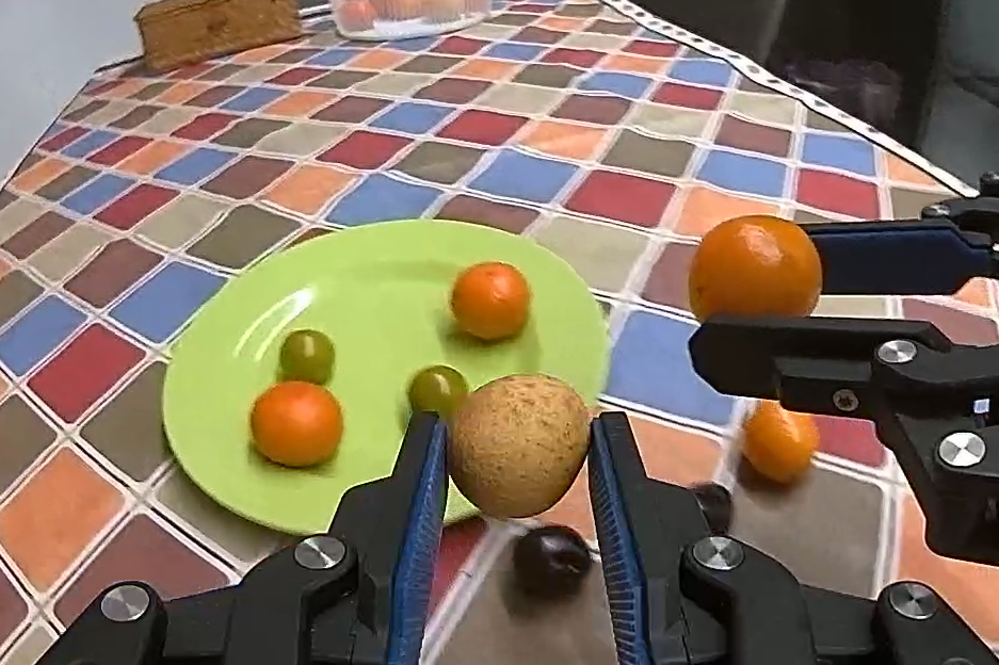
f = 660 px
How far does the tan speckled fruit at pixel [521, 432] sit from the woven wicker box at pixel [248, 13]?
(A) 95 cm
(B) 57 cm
(A)
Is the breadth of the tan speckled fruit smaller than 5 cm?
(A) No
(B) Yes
(B)
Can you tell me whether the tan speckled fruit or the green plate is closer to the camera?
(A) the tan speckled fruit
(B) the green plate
(A)
